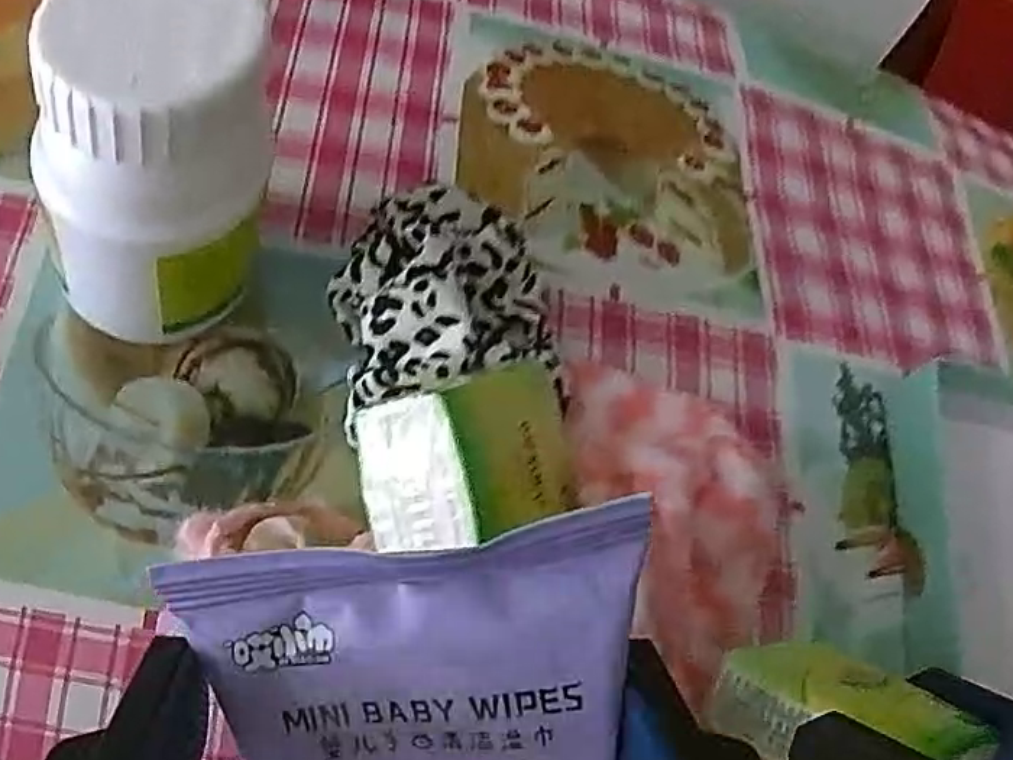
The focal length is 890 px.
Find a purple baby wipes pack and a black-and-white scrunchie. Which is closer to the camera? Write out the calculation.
Purple baby wipes pack: pixel (426, 714), depth ≈ 10.8 cm
Black-and-white scrunchie: pixel (434, 296), depth ≈ 22.0 cm
Compare the depths: 10.8 < 22.0
Closer to the camera: purple baby wipes pack
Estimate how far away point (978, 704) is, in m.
0.18
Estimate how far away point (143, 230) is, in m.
0.19
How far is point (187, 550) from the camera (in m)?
0.21
